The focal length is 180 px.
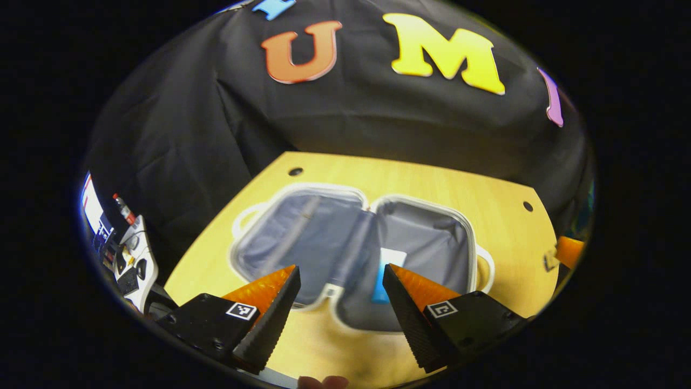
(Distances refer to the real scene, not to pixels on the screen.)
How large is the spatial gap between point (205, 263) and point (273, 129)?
58.7 cm

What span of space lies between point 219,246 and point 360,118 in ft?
1.861

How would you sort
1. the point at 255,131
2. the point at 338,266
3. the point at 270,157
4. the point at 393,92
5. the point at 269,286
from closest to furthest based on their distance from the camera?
the point at 269,286, the point at 338,266, the point at 393,92, the point at 255,131, the point at 270,157

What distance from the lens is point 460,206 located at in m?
0.394

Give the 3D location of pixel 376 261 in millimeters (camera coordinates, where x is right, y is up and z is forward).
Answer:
(61, -132, 292)

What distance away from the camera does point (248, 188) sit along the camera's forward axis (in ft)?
1.634

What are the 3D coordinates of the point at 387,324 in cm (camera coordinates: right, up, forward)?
(6.9, -22.5, 19.4)

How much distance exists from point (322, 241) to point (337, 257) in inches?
1.86

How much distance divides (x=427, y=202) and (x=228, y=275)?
1.486ft

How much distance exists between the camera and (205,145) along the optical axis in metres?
0.553

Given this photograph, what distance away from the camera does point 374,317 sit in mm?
207

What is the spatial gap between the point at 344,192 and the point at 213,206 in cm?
72.8

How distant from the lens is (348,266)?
0.238 meters

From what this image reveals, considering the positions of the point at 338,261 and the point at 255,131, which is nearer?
the point at 338,261

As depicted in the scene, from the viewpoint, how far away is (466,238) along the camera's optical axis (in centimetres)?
26.6

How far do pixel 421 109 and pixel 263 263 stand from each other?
1.873 ft

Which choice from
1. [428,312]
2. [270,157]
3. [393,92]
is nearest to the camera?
[428,312]

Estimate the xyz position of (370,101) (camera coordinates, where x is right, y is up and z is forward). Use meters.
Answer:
(0.081, 0.326, 0.436)

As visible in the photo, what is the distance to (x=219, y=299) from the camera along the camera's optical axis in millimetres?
61

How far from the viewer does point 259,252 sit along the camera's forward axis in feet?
0.898

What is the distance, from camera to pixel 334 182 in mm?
502

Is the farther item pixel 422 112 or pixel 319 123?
pixel 319 123

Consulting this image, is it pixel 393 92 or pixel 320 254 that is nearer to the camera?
pixel 320 254
